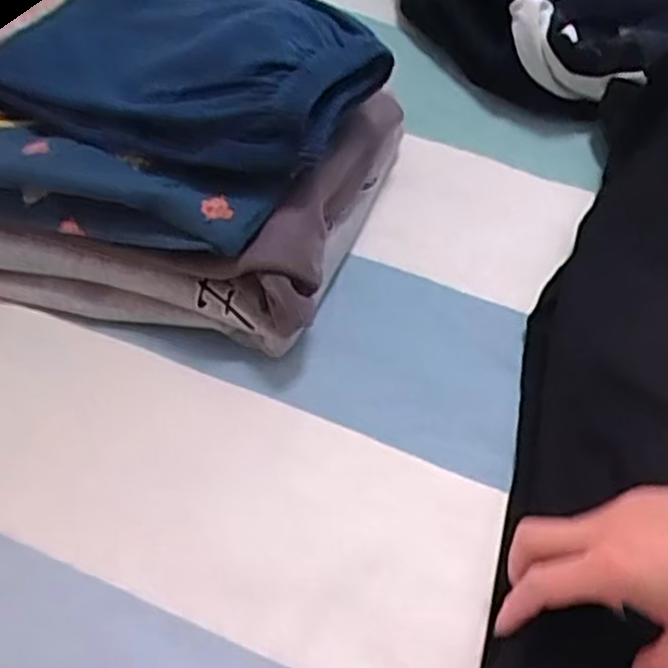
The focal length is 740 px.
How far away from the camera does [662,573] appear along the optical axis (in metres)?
0.350

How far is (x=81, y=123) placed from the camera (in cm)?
49.7

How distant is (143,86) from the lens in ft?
1.556

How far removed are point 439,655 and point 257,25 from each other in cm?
40.5

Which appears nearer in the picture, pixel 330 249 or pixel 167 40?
pixel 167 40

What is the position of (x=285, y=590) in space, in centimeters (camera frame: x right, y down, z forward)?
(-2.8, 15.0, 44.0)

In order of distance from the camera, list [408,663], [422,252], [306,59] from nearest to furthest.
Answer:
[408,663] → [306,59] → [422,252]

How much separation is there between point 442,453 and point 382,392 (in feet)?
0.198

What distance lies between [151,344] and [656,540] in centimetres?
34.6

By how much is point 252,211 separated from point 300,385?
0.405ft

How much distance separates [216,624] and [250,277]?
0.693 ft

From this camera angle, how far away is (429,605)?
1.461ft

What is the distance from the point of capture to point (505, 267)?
0.604 metres

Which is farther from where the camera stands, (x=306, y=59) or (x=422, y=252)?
(x=422, y=252)

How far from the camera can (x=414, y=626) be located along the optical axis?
1.436 ft

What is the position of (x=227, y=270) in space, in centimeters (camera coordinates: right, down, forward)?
(-7.0, -4.2, 48.5)

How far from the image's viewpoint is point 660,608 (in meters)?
0.355

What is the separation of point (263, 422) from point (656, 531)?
9.82 inches

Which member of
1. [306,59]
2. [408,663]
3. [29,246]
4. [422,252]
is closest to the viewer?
[408,663]

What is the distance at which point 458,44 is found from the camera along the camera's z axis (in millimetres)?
713

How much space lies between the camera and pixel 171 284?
504 millimetres

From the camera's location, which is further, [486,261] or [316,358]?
[486,261]

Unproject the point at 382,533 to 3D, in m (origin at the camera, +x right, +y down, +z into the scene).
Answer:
(0.030, 0.125, 0.466)
